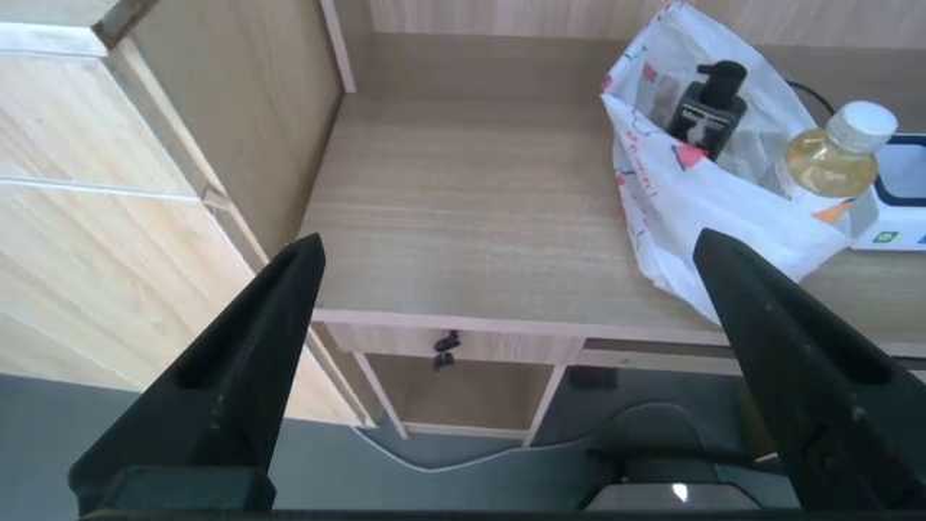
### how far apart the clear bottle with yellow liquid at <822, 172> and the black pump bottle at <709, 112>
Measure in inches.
approx 5.3 inches

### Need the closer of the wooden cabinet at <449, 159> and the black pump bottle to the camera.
The black pump bottle is the nearer one.

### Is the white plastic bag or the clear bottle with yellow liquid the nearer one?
That's the clear bottle with yellow liquid.

